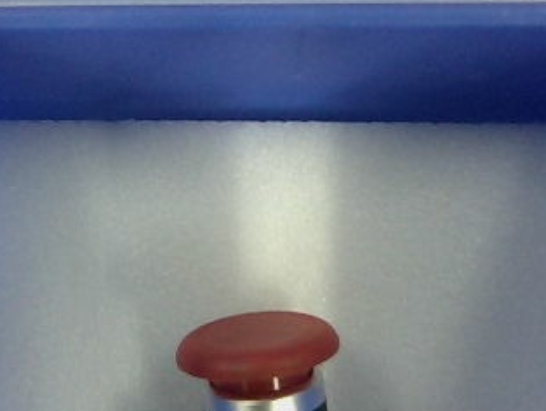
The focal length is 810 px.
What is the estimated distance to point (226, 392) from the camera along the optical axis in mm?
190

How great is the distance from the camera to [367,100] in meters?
0.205

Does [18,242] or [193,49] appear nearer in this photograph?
[193,49]

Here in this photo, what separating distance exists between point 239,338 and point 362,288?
0.038 m

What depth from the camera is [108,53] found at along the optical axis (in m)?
0.184

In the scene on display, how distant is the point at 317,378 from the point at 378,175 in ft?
0.181

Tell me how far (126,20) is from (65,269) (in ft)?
0.238

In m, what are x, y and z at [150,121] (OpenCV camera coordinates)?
(-0.033, -0.022, 0.212)

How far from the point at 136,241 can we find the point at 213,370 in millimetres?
43

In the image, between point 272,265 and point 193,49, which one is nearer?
point 193,49

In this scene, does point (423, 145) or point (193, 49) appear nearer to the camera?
point (193, 49)

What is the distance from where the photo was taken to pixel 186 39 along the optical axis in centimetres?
18.0

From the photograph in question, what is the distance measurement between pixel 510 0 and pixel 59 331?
0.138m

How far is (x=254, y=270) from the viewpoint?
21.5 centimetres

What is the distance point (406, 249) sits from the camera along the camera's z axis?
21.6 centimetres

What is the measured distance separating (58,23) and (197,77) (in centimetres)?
3.7

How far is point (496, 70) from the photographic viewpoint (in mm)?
193

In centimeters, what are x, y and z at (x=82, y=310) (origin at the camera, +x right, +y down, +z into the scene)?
(-5.1, 2.8, 21.3)

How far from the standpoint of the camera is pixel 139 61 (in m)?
0.188

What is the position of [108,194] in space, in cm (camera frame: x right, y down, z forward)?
(-4.4, -0.3, 21.2)

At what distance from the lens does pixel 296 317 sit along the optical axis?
0.210 meters
